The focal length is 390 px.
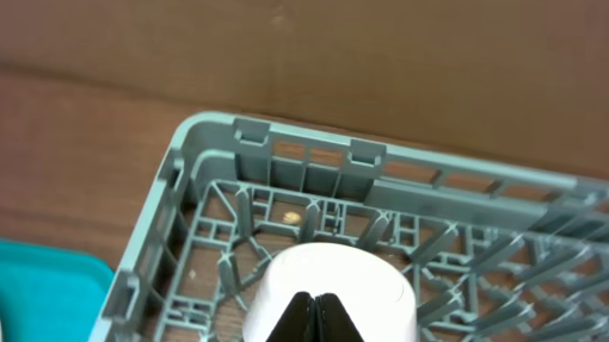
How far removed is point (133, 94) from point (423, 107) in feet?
1.061

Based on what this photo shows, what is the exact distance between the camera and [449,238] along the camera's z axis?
0.288 m

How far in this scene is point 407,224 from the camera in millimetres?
373

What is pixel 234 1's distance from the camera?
0.331m

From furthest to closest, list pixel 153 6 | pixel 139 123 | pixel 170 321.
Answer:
1. pixel 139 123
2. pixel 153 6
3. pixel 170 321

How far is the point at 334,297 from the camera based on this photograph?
0.085 meters

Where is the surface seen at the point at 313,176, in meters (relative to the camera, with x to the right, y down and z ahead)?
(0.008, 0.006, 0.352)

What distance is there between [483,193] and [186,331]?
0.275 m

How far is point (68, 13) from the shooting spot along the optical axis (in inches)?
14.63

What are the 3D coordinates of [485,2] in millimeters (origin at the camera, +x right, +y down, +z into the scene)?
(140, -130, 294)

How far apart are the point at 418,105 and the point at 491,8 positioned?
117 mm

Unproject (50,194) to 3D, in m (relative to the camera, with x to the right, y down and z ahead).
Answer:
(-0.241, 0.023, 0.372)

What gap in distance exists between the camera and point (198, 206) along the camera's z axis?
353 mm

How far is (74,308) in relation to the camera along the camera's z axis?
315mm

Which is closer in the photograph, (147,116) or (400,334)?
(400,334)

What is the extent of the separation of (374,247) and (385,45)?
181mm

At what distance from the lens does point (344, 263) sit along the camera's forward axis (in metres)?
0.256

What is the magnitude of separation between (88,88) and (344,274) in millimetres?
372

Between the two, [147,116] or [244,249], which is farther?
[147,116]

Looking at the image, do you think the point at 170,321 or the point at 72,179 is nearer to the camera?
the point at 170,321

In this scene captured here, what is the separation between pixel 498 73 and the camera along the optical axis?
0.346m

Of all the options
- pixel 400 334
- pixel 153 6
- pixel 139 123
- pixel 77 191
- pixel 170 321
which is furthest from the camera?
pixel 139 123

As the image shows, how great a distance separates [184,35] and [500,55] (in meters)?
0.288
